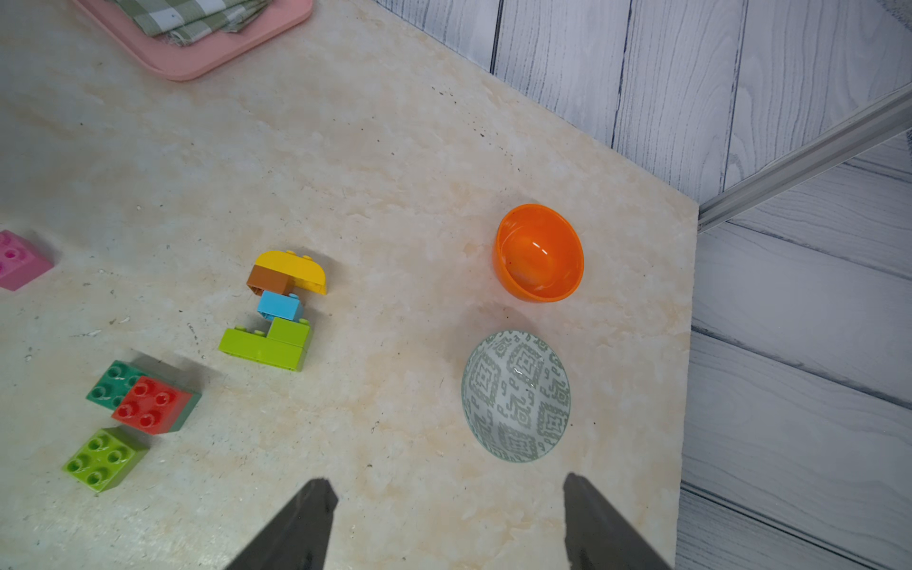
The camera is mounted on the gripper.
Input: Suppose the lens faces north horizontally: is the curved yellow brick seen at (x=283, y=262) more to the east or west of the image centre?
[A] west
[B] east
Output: [A]
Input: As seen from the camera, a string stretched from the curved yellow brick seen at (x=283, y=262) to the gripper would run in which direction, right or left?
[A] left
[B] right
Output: [B]
